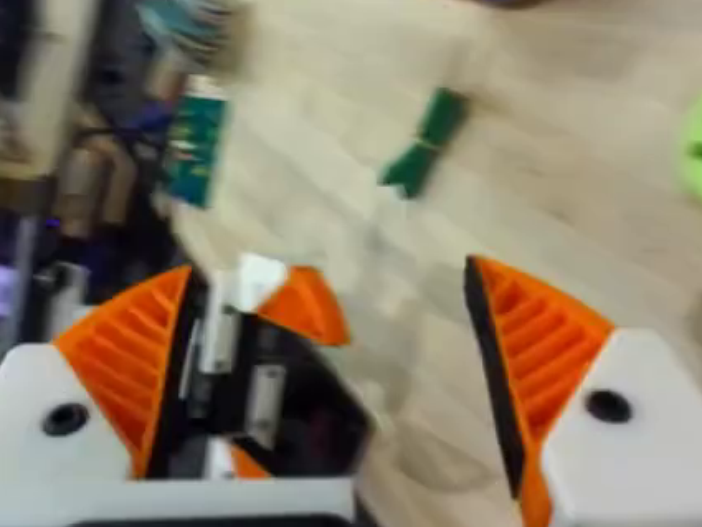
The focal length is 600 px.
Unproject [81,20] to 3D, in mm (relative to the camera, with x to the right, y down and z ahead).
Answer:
(-1065, -961, 2303)

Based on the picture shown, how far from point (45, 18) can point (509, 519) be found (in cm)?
307.7

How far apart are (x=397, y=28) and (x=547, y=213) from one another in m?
0.251

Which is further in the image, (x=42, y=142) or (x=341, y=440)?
(x=42, y=142)

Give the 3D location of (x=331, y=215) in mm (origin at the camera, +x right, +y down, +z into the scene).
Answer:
(-21, -51, 636)

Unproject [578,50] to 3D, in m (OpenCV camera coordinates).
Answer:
(0.158, -0.149, 0.425)

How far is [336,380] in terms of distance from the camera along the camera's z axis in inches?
23.94

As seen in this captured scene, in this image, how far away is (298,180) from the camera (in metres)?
0.688

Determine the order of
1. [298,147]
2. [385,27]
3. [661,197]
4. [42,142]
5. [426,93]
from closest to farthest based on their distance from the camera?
[661,197], [426,93], [385,27], [298,147], [42,142]

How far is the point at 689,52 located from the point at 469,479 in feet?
1.095

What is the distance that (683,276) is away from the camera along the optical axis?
0.368 m

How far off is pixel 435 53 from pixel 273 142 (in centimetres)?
26.9

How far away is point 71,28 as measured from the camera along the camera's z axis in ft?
7.776

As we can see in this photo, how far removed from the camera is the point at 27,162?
2.496m

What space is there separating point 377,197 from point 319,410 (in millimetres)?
223

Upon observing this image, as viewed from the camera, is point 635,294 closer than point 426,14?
Yes

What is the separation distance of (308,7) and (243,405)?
48.4 cm

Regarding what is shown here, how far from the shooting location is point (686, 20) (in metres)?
0.371

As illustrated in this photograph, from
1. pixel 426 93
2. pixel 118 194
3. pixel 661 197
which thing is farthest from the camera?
pixel 118 194

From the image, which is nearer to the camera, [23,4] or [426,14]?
[426,14]

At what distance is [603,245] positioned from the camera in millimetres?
406

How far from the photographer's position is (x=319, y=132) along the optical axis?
66.3cm

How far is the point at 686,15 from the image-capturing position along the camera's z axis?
0.371 m
